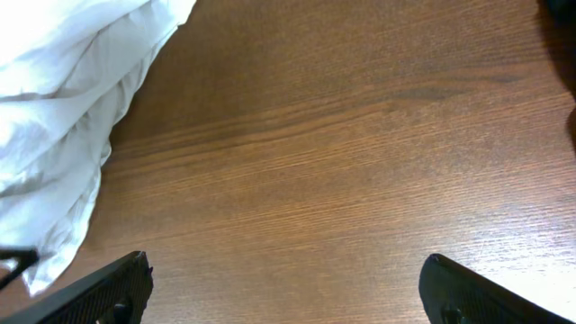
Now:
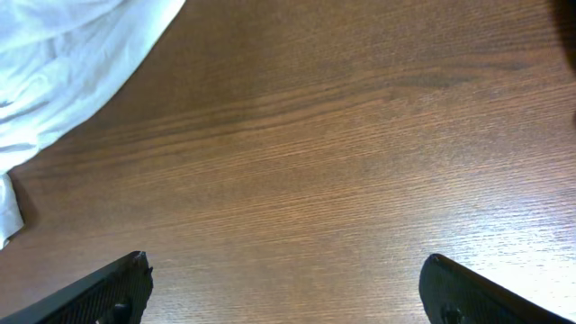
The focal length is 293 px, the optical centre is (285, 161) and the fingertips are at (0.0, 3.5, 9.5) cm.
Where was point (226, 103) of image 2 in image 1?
[233, 117]
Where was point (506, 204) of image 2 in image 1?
[504, 211]
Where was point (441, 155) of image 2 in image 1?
[440, 163]
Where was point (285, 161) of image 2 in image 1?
[290, 171]
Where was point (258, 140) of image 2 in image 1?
[264, 152]
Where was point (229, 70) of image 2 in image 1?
[236, 87]
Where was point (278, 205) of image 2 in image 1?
[283, 214]
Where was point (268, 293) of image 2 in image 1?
[275, 301]
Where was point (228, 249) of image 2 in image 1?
[235, 258]
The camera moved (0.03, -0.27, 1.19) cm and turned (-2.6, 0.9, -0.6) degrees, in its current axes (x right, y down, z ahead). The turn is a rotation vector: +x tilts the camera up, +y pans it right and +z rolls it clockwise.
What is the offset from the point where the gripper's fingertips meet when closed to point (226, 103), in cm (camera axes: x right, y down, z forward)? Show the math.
Same point in image 1: (233, 117)
Lens distortion: small
Corrected for the turn = (233, 117) rotated by (2.6, -0.9, 0.6) degrees = (228, 103)
Parallax in x = 228 - 226 = 2 px, too small to triangulate
Depth: about 27.0 cm
Right of the camera = (x - centre x) * depth / focal length = (226 - 285) * 27.0 / 293 = -5.4 cm
Down from the camera = (y - centre y) * depth / focal length = (103 - 161) * 27.0 / 293 = -5.3 cm
From the fingertips = (right, down, depth) - fingertips = (-5.4, -5.3, 27.0) - (0.0, 3.5, 9.5) = (-5.4, -8.8, 17.5) cm
Would the fingertips close on that exact spot? no
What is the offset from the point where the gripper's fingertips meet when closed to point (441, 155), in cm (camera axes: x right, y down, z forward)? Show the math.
Same point in image 1: (440, 163)
Lens distortion: small
Corrected for the turn = (440, 163) rotated by (2.6, -0.9, 0.6) degrees = (434, 151)
Parallax in x = 434 - 441 = -7 px, too small to triangulate
Depth: about 23.8 cm
Right of the camera = (x - centre x) * depth / focal length = (441 - 285) * 23.8 / 293 = 12.7 cm
Down from the camera = (y - centre y) * depth / focal length = (155 - 161) * 23.8 / 293 = -0.5 cm
From the fingertips = (right, down, depth) - fingertips = (12.7, -0.5, 23.8) - (0.0, 3.5, 9.5) = (12.7, -4.0, 14.3) cm
Would the fingertips close on that exact spot? no
